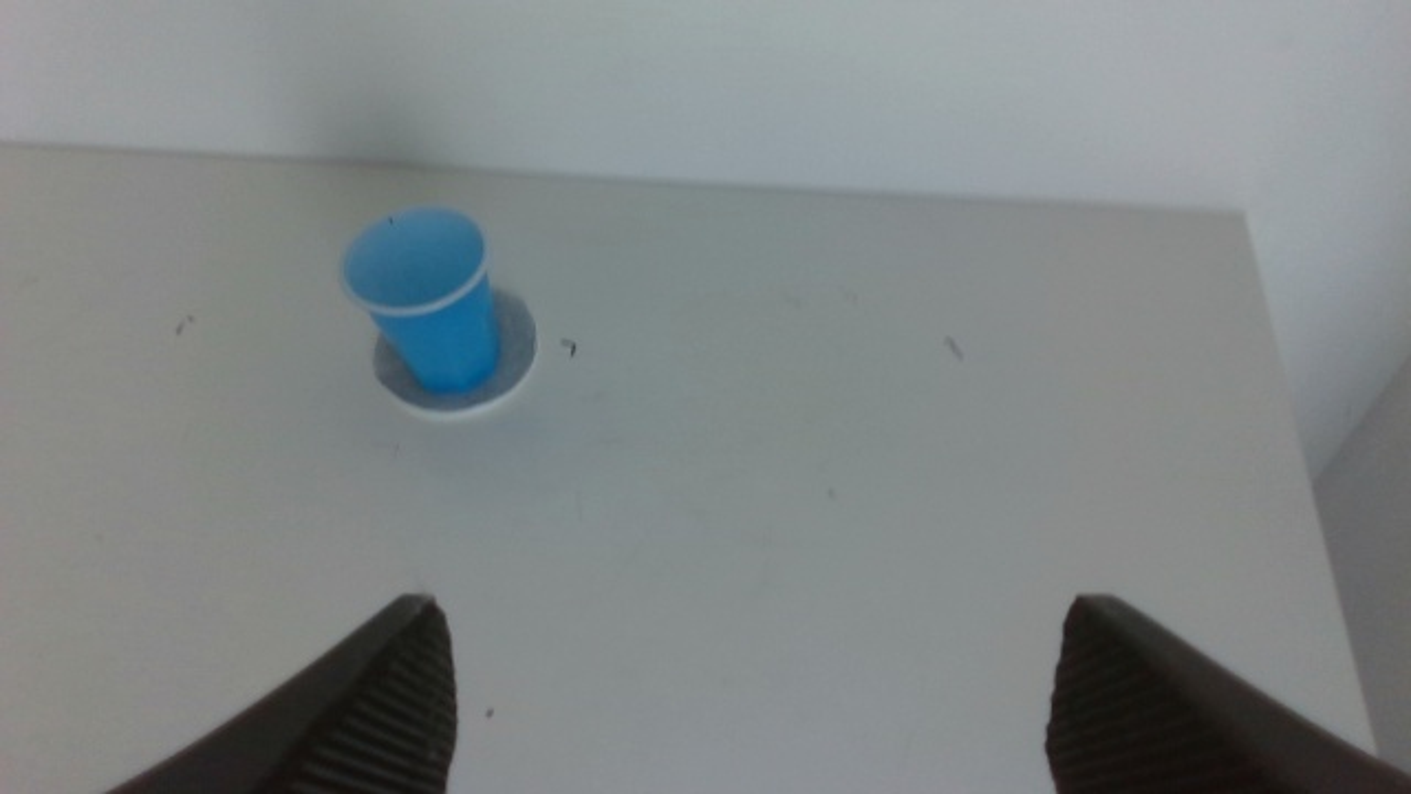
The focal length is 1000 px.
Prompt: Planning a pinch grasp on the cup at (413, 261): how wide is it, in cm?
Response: Approx. 5.8 centimetres

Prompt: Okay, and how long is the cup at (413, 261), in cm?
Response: Approx. 9.4 centimetres

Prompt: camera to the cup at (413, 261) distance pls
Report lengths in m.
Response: Approx. 0.475 metres

